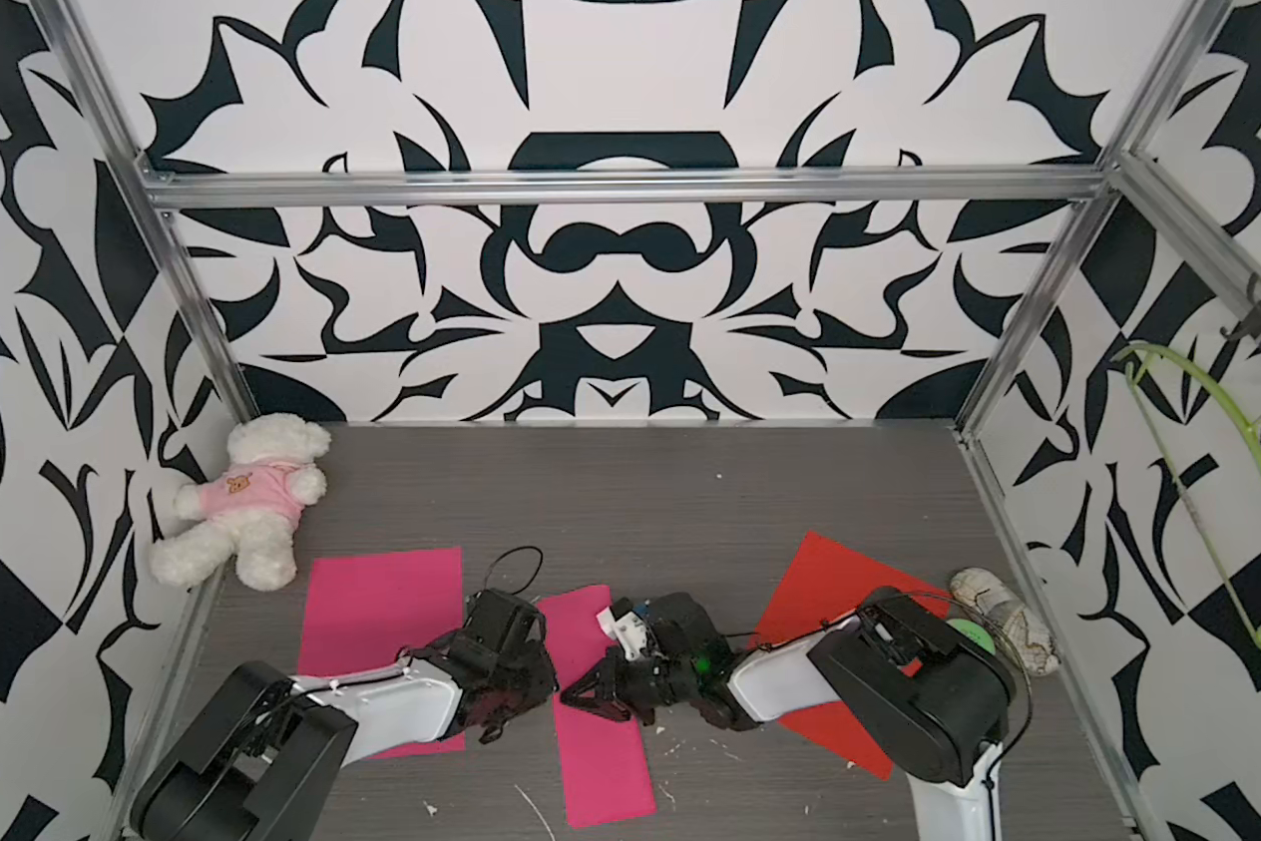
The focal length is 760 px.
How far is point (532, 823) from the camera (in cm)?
84.9
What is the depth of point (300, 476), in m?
1.04
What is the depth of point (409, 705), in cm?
59.7
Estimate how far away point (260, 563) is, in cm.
94.3
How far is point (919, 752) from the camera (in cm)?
53.2
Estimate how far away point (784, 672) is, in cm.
66.1
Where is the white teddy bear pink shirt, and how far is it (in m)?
(249, 516), 1.015 m
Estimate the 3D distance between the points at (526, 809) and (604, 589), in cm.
29.6
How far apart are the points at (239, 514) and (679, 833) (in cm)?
69.2
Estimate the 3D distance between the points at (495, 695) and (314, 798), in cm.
27.2
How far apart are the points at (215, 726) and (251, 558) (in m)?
0.50
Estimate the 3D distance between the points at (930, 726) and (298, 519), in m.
0.85
